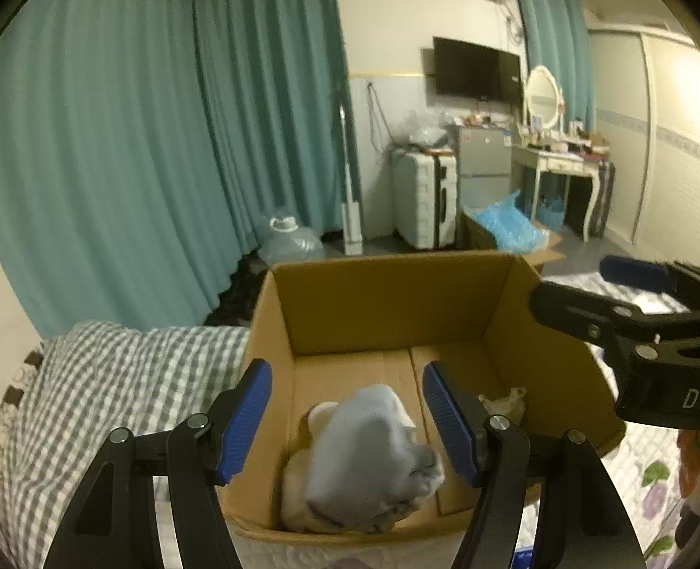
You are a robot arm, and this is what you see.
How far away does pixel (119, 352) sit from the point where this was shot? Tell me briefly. The camera is 0.30 m from pixel (119, 352).
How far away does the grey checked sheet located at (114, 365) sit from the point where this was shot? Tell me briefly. The camera is 0.28 m from the grey checked sheet located at (114, 365).
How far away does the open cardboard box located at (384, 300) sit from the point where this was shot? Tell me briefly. The camera is 0.24 m from the open cardboard box located at (384, 300).
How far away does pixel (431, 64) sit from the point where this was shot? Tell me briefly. The camera is 1.37 m from pixel (431, 64).
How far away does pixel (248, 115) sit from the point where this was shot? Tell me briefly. The camera is 1.46 m from pixel (248, 115).
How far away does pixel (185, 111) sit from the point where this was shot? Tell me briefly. The camera is 1.10 m from pixel (185, 111).
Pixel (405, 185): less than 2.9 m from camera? yes
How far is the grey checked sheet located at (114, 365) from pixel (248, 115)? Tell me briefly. Looks like 1.67 m.
